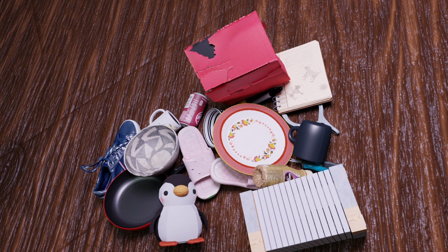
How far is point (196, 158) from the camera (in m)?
0.927
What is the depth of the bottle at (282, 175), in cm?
82.1
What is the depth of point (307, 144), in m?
0.814
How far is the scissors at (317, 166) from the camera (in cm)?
84.8
